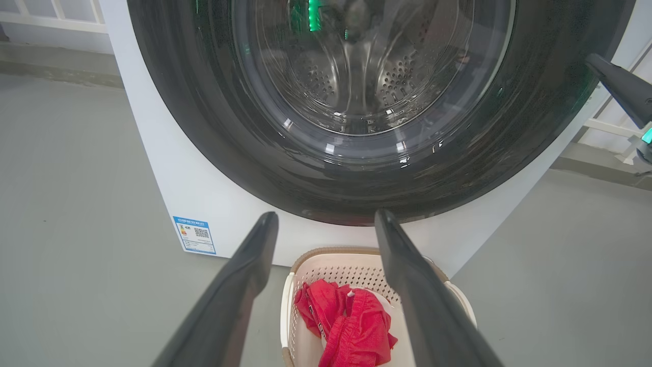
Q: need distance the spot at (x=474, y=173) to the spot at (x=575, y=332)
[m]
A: About 0.566 meters.
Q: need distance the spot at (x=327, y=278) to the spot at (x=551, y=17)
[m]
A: About 0.449 meters.
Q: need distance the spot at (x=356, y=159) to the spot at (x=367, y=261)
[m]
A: About 0.196 meters.
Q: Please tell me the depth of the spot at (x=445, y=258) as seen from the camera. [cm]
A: About 42.8 centimeters.
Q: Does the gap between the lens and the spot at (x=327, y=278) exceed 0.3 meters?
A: Yes.
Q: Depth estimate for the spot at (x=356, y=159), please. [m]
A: About 0.343 meters.
